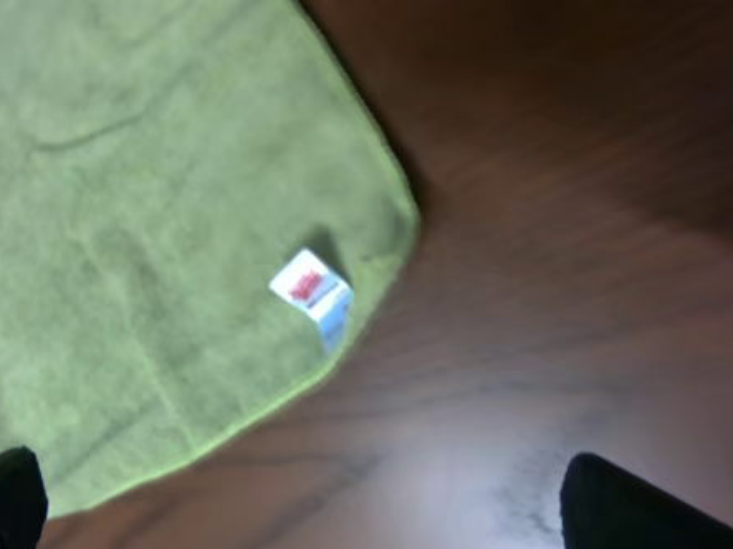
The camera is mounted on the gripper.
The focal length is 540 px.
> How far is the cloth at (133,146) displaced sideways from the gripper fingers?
It's 7.4cm left.
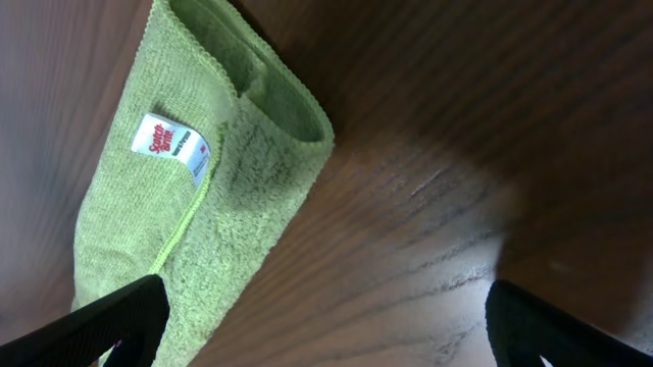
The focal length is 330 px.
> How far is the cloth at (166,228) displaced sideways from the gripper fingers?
It's 8.2cm left.
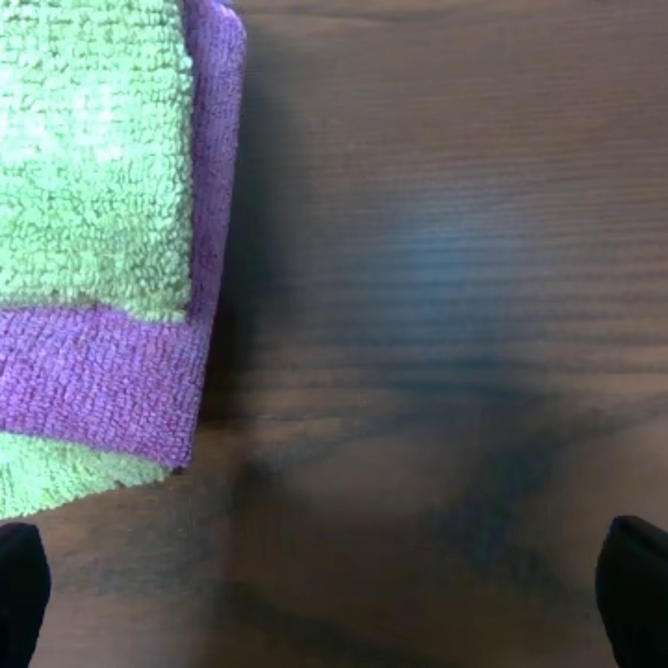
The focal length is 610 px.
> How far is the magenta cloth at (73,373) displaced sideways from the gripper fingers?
It's 5.1cm left.
